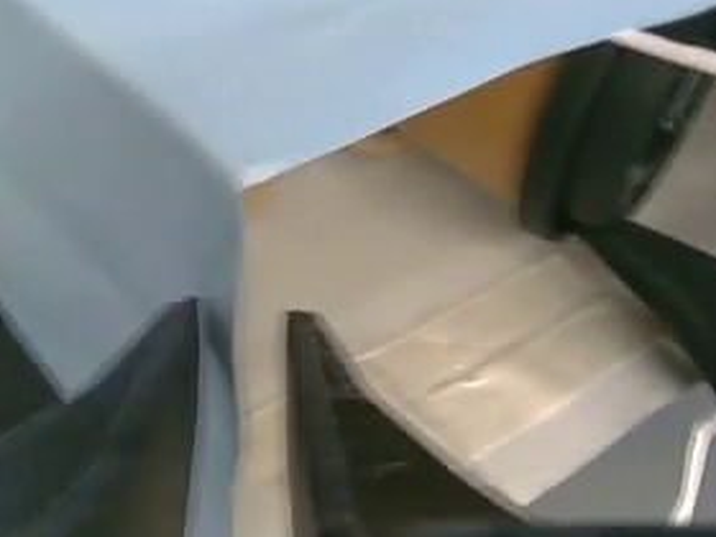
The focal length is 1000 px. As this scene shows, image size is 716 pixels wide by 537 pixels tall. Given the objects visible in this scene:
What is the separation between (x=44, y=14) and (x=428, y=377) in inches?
5.47

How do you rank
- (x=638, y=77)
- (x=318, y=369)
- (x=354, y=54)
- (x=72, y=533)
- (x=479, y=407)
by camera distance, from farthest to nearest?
(x=479, y=407) → (x=638, y=77) → (x=354, y=54) → (x=318, y=369) → (x=72, y=533)

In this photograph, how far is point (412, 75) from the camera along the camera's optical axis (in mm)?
142

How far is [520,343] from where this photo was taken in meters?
0.264

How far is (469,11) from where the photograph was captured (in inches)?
6.20

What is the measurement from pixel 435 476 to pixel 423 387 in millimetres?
166

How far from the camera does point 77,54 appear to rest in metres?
0.147

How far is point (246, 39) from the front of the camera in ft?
0.483

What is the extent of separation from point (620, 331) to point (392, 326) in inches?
2.34

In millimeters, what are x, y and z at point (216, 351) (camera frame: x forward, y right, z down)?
(142, -20, 12)

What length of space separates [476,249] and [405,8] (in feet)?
0.443

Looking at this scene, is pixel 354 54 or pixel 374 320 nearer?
pixel 354 54

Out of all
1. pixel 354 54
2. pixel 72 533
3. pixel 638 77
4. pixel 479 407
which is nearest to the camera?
pixel 72 533

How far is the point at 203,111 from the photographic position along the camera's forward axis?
0.438 ft

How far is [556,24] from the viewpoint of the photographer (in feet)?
0.511

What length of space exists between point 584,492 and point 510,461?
411 millimetres

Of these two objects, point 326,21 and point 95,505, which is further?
point 326,21

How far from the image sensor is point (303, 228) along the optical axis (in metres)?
0.284

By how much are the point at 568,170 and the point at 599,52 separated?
2.9 centimetres

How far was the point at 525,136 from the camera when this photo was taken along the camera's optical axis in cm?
23.9

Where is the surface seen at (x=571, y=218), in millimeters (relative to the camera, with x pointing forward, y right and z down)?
(252, 53, -13)

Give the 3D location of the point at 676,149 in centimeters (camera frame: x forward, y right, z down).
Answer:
(26.3, 8.2, -3.1)

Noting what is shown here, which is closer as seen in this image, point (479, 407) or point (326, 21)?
point (326, 21)
